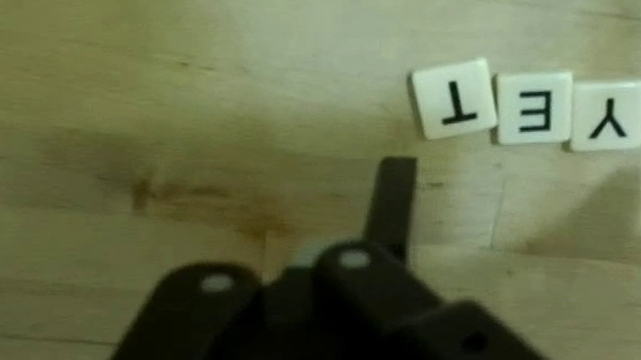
est. distance the surface at (114, 283) to the surface at (494, 130) (inches): 4
true distance the surface at (594, 234) to the surface at (88, 219) (inches): 5
depth at the surface at (508, 32) (inches): 8
